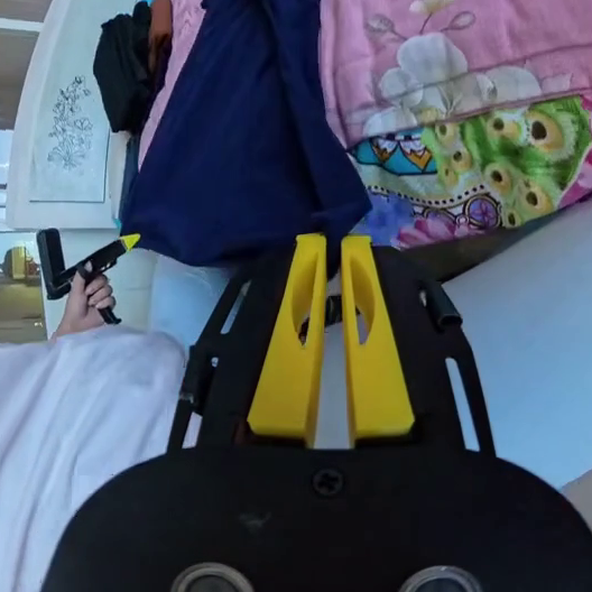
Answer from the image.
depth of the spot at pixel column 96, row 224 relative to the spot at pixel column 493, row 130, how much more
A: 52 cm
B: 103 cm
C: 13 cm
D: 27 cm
B

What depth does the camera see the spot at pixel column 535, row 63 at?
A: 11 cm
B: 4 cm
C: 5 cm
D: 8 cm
A

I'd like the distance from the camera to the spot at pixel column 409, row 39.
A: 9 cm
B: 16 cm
B

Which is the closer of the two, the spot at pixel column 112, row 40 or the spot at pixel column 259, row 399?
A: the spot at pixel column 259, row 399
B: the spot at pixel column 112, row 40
A

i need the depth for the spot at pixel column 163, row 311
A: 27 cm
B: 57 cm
B

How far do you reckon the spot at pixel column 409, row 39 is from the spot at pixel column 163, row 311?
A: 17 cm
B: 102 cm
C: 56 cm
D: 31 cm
C

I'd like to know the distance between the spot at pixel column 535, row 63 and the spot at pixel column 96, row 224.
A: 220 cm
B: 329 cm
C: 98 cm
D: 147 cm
D

